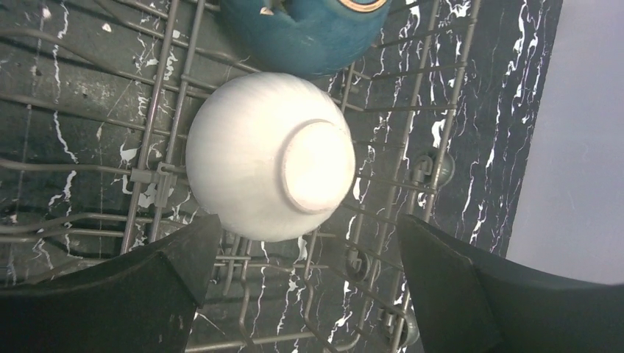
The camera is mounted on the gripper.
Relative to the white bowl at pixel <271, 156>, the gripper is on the right.
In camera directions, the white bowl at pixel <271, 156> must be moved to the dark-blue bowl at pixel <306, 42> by 2 cm to the right, 7 cm up and 2 cm forward.
